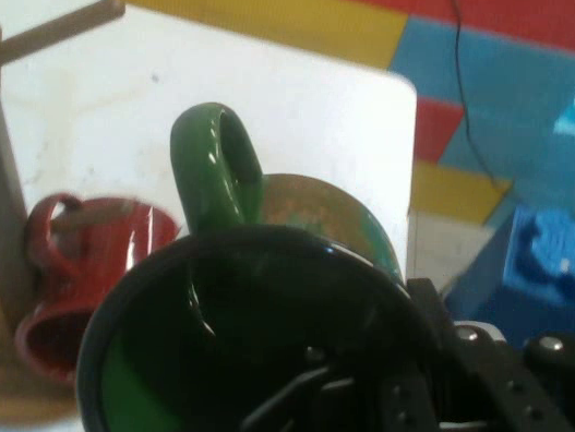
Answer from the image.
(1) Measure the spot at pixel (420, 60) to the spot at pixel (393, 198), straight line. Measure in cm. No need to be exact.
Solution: Just about 47 cm.
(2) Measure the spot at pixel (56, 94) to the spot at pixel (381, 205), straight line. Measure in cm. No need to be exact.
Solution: Just about 32 cm.
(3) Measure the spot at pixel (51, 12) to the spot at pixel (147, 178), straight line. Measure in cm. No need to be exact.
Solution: Just about 23 cm.
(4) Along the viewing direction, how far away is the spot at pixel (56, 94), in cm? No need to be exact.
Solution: The camera is 61 cm from the spot at pixel (56, 94).
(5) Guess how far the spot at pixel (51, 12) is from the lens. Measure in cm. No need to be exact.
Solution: The camera is 68 cm from the spot at pixel (51, 12).
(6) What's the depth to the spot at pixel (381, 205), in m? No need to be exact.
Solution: It's about 0.61 m away.
